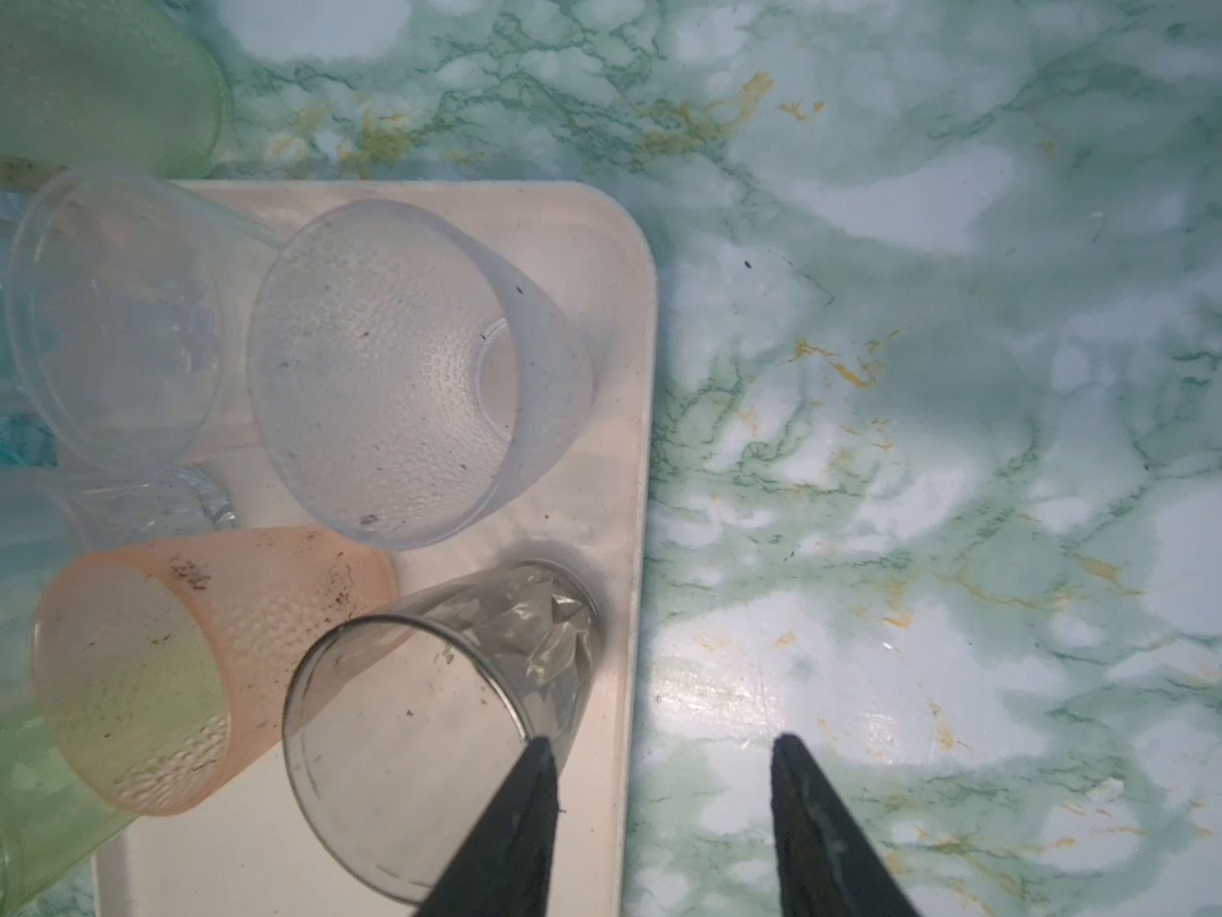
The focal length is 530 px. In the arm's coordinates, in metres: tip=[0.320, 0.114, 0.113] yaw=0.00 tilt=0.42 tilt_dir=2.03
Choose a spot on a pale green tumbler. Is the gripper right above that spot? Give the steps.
Pale green tumbler: at (30, 116)
Where the gripper would land: (709, 581)
Offset right in the picture: about -0.208 m
Offset up in the picture: about 0.144 m
Picture right, in the arm's axes = (cos(yaw), sin(yaw)) = (cos(0.00), sin(0.00)) = (1.000, 0.000)
Picture up, in the arm's axes = (-sin(yaw), cos(yaw)) = (0.000, 1.000)
Move = offset right * picture right + offset up * picture up = -0.208 * (1.000, 0.000) + 0.144 * (0.000, 1.000) = (-0.208, 0.144) m
Target = tip + move = (0.320, 0.114) + (-0.208, 0.144) = (0.112, 0.258) m
Distance to move = sqrt((-0.208)^2 + 0.144^2) = 0.253 m
Lined up (within 0.02 m)? 0.253 >= 0.02, so no
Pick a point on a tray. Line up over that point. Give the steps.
Tray: at (225, 876)
Where the gripper would land: (709, 581)
Offset right in the picture: about -0.238 m
Offset up in the picture: about -0.154 m
Picture right, in the arm's axes = (cos(yaw), sin(yaw)) = (cos(0.00), sin(0.00)) = (1.000, 0.000)
Picture up, in the arm's axes = (-sin(yaw), cos(yaw)) = (0.000, 1.000)
Move = offset right * picture right + offset up * picture up = -0.238 * (1.000, 0.000) + (-0.154) * (0.000, 1.000) = (-0.238, -0.154) m
Target = tip + move = (0.320, 0.114) + (-0.238, -0.154) = (0.082, -0.040) m
Distance to move = sqrt((-0.238)^2 + (-0.154)^2) = 0.283 m
Lined up to begin with (within 0.02 m)? 0.283 >= 0.02, so no
